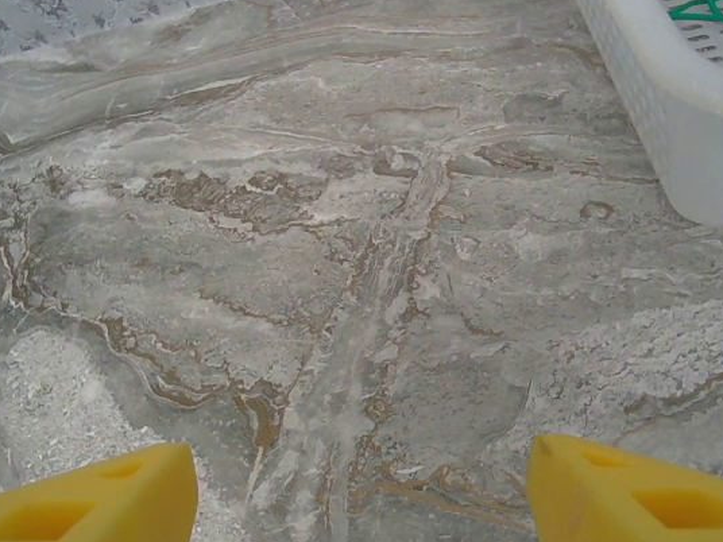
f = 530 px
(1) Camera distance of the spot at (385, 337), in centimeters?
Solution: ~23.5 cm
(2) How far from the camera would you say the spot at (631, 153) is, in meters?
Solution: ~0.258 m
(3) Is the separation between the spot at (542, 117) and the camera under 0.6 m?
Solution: yes
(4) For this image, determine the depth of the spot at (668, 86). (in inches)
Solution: ~5.6 in
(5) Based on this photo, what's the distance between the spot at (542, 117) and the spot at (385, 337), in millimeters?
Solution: ~149 mm
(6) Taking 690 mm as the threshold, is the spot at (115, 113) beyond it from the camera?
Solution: no
